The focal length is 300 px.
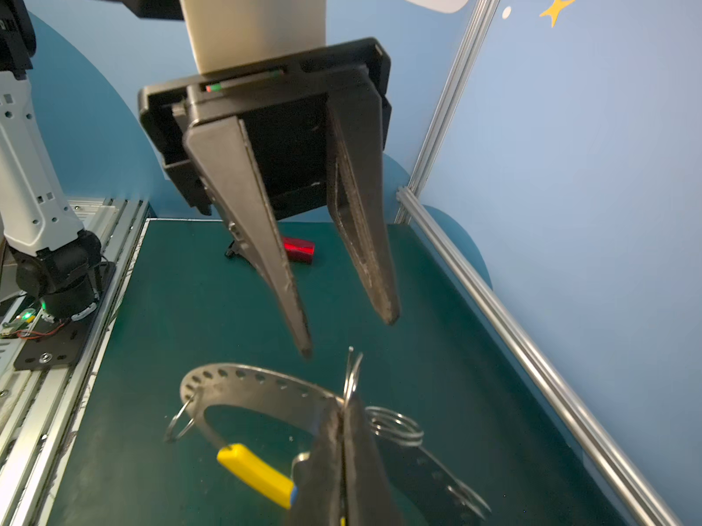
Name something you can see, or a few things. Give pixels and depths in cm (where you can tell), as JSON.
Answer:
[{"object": "table mat", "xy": [205, 292], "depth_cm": 56.0}, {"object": "keyring", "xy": [259, 387]}, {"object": "rail", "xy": [505, 319], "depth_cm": 59.0}]

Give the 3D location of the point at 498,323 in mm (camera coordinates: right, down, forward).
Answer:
(284, 107, 599)

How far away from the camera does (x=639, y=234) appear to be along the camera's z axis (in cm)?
44.2

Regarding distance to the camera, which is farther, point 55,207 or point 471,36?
point 471,36

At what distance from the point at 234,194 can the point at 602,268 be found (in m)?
0.584

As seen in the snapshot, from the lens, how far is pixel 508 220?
63.8 cm

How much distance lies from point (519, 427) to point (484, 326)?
204mm

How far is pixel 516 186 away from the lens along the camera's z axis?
61.7 cm

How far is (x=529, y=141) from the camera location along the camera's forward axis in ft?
1.919

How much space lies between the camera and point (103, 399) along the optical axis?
1.303 ft

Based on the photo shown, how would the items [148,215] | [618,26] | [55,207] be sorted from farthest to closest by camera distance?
[148,215]
[618,26]
[55,207]

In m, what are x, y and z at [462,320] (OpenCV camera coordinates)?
(0.250, 0.118, 0.694)

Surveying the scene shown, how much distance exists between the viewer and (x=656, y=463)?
450 mm

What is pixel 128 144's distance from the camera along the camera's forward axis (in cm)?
61.6

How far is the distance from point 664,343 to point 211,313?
684 mm

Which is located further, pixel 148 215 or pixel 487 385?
pixel 148 215

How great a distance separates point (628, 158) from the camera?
1.458ft

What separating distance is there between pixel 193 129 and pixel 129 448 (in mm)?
433
